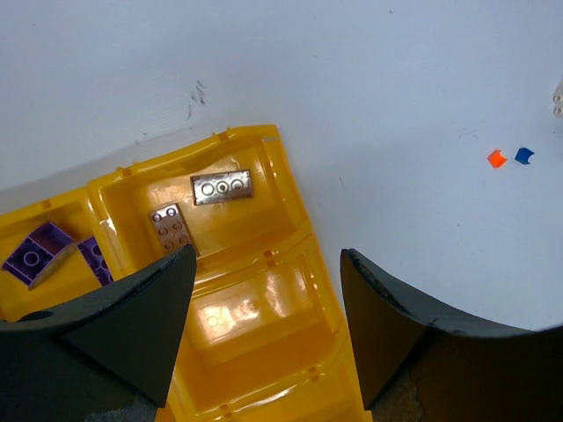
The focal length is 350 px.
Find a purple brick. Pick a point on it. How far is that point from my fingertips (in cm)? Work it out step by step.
Where the fingertips would meet: pixel (266, 254), depth ≈ 14.9 cm
Purple brick: pixel (44, 248), depth ≈ 31.8 cm
Forward = object depth - fingertip depth = 31.8 - 14.9 = 16.9 cm
Right of the fingertips ≈ -21.4 cm
Down from the fingertips ≈ 1.5 cm
Total distance = sqrt(forward^2 + right^2 + down^2) = sqrt(16.9^2 + (-21.4)^2 + 1.5^2) = 27.3 cm
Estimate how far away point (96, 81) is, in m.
0.357
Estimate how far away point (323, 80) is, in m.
0.392
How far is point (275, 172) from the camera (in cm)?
34.6
